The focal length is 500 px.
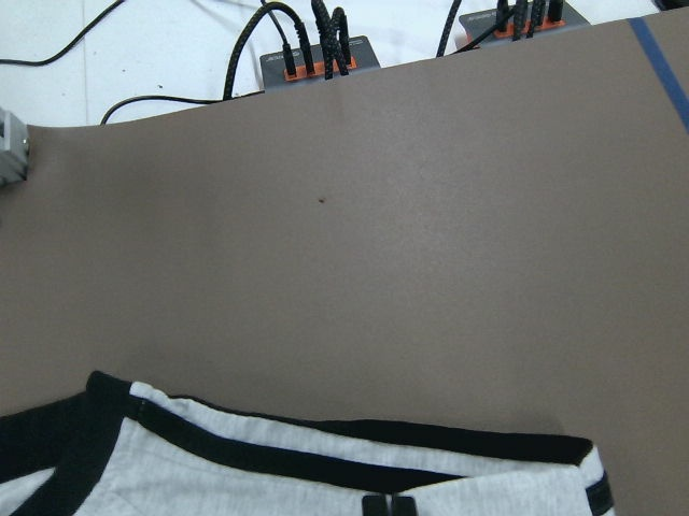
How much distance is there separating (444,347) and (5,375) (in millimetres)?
217

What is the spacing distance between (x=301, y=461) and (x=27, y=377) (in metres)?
0.14

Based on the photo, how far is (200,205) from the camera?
0.28 metres

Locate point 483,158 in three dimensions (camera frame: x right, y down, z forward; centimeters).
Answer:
(7.8, -5.5, 28.1)

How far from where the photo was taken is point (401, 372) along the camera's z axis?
0.24 m

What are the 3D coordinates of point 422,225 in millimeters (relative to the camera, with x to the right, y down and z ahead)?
(41, -17, 268)

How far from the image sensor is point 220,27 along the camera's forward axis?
460mm

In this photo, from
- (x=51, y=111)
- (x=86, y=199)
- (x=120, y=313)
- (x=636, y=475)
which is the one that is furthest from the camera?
(x=51, y=111)

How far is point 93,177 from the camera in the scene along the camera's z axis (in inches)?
11.20

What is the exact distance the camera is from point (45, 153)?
0.947ft

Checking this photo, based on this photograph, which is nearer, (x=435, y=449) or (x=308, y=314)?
(x=435, y=449)

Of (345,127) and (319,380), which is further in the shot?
(345,127)

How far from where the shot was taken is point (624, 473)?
0.723 ft

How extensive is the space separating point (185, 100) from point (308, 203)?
0.22 m

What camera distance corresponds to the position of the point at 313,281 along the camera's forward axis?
258 mm

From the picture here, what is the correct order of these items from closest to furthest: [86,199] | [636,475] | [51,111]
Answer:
[636,475]
[86,199]
[51,111]

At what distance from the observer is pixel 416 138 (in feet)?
0.94

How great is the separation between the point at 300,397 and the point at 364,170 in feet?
0.42

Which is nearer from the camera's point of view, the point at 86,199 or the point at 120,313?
the point at 120,313

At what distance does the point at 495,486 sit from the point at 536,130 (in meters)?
0.19

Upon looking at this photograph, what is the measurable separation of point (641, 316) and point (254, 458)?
19.8 cm

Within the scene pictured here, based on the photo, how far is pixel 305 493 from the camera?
222mm

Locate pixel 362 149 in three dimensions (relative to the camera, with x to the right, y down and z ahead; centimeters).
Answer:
(0.9, -6.1, 28.6)
